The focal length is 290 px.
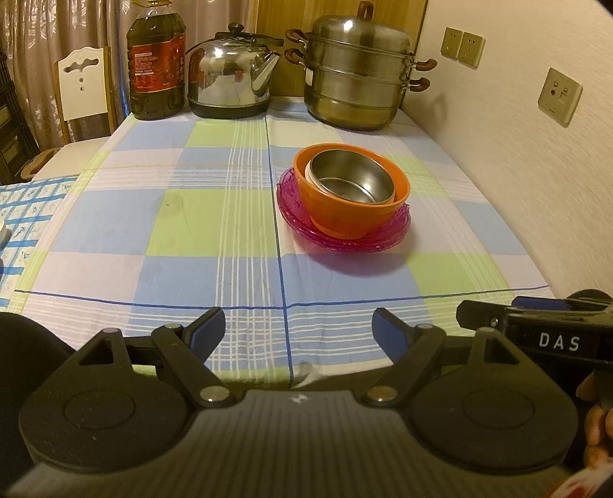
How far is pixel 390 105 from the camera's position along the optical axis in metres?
0.63

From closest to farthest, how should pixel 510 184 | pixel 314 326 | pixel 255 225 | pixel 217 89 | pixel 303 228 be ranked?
pixel 314 326 → pixel 303 228 → pixel 255 225 → pixel 510 184 → pixel 217 89

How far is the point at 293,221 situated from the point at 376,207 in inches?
3.95

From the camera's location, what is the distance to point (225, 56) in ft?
1.86

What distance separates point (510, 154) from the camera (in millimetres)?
462

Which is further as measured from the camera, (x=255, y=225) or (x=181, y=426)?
(x=255, y=225)

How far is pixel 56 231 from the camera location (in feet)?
1.12

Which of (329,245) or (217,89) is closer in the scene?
(329,245)

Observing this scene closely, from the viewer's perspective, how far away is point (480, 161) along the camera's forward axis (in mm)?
559

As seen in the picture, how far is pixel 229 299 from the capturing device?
12.32 inches

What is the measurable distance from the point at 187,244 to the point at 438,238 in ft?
1.23

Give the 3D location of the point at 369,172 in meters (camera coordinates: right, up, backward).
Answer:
(0.101, 0.097, -0.388)

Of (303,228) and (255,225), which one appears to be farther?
(255,225)

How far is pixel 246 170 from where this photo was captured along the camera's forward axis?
1.657 ft

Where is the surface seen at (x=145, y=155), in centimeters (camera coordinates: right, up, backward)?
(-31.6, 17.8, -51.2)

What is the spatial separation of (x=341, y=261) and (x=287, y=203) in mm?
103

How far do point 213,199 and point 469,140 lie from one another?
2.006 ft

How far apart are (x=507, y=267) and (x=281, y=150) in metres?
0.49

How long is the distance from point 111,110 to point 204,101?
103.7 centimetres

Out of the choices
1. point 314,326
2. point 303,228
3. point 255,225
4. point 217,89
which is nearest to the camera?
point 314,326

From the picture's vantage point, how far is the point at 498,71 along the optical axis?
0.44 meters

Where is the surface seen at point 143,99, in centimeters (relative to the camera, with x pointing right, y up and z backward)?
(-39.9, 36.6, -59.0)

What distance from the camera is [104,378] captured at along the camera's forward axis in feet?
0.18
